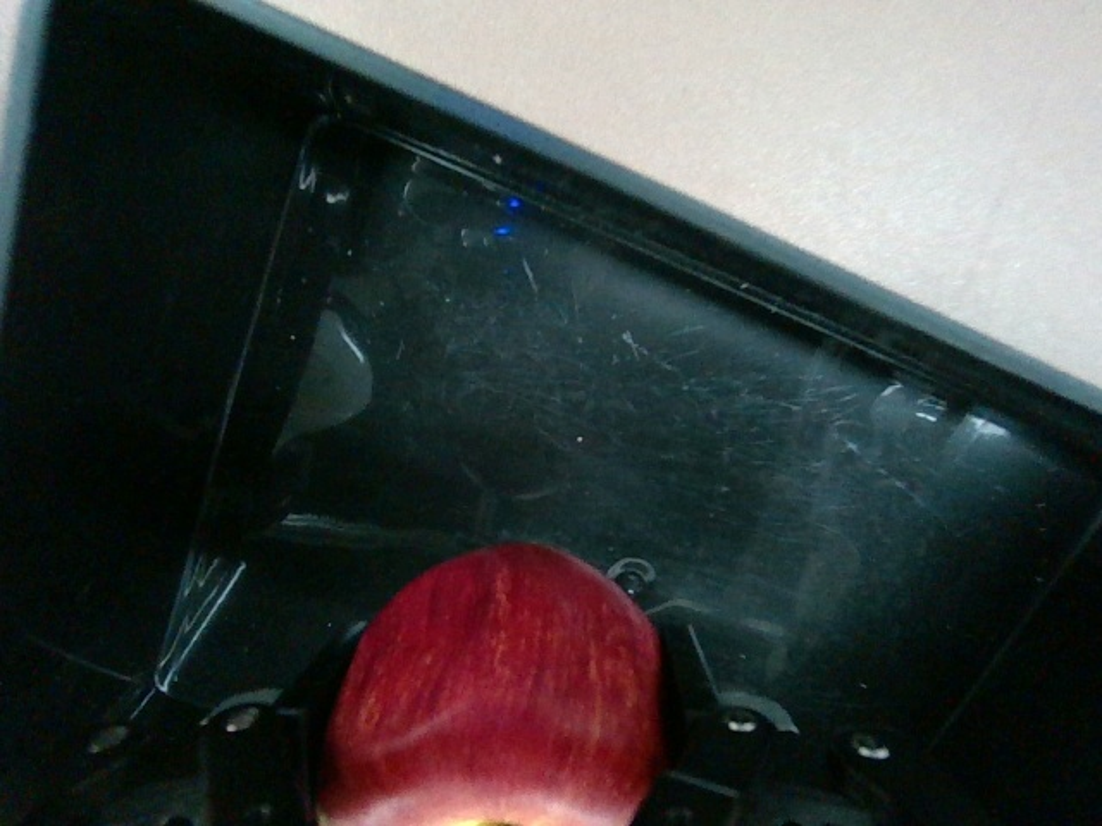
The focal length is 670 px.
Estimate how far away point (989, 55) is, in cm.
19.0
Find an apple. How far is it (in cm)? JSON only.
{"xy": [500, 697], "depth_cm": 10.3}
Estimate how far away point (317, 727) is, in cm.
11.9
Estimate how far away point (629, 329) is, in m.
0.212
